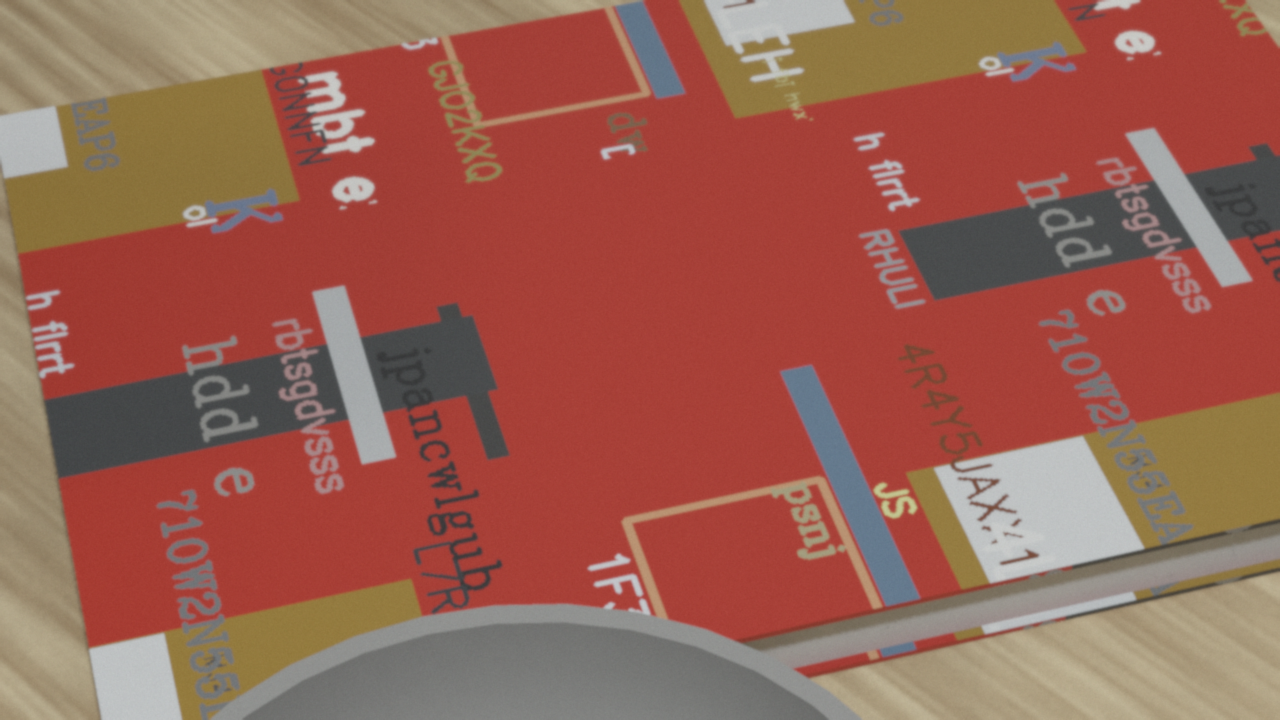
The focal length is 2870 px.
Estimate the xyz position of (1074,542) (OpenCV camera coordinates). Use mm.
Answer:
(59, 25, 391)

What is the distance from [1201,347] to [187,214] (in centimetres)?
15.5

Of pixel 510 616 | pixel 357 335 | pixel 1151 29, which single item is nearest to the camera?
pixel 510 616

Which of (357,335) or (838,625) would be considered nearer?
(838,625)

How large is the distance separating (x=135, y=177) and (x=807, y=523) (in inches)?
5.00

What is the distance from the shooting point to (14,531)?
0.411 metres

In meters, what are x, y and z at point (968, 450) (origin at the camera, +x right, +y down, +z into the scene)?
(0.046, 0.013, 0.404)

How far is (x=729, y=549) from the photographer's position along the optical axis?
391mm

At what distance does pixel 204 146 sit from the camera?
0.455m

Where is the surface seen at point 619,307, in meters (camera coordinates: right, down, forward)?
(-0.003, -0.008, 0.426)

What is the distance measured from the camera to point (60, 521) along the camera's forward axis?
0.412m

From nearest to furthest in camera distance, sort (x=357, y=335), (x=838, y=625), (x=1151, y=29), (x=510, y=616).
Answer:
1. (x=510, y=616)
2. (x=838, y=625)
3. (x=357, y=335)
4. (x=1151, y=29)

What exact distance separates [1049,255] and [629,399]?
0.229ft

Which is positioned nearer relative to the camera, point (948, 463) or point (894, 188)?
point (948, 463)

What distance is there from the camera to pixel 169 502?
0.399 m

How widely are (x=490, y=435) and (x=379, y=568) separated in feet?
0.095

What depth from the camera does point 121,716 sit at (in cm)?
37.1

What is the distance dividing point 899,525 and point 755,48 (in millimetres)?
108

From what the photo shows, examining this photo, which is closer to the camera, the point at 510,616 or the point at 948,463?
the point at 510,616

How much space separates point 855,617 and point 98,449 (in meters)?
0.110

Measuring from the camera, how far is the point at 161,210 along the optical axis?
44.4 cm

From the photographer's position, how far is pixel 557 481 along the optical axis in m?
0.401

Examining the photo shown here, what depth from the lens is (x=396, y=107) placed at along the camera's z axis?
46.2 centimetres
